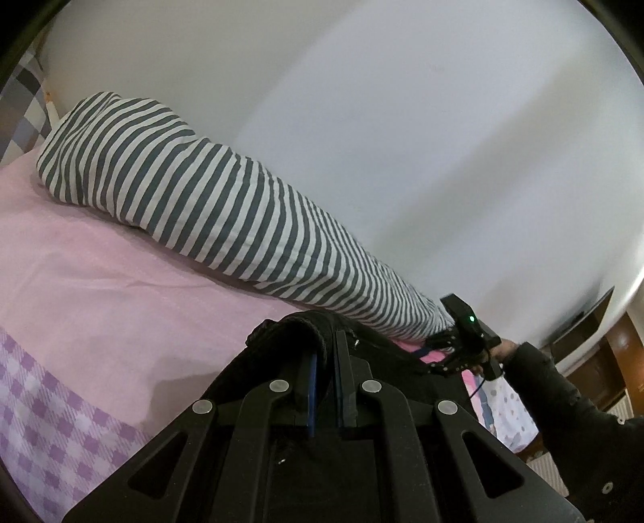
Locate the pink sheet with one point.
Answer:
(100,306)

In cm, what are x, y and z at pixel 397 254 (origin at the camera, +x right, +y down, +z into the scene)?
(16.5, -3.9, 53.0)

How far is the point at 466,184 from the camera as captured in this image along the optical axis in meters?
0.423

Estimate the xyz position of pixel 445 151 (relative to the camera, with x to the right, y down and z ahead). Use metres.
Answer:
(0.228, -0.221, 0.378)

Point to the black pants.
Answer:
[290, 334]

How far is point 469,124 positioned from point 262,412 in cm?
50.8

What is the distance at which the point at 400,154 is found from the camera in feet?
1.258

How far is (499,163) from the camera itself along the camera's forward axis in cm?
38.7

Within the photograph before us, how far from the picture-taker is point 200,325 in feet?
0.734

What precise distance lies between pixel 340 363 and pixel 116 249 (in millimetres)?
243

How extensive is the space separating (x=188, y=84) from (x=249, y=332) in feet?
1.268

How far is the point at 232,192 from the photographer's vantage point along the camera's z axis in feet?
0.781

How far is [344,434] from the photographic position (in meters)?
0.062

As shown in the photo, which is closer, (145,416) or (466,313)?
(145,416)

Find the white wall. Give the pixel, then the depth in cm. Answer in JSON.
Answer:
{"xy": [403, 121], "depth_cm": 34.2}

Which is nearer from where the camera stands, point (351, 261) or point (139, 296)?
point (139, 296)

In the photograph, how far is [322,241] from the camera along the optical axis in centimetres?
30.7

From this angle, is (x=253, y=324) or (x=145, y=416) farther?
(x=253, y=324)

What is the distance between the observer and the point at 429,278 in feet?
1.951

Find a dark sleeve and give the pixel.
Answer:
(564, 394)

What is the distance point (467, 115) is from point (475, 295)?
1.774 feet
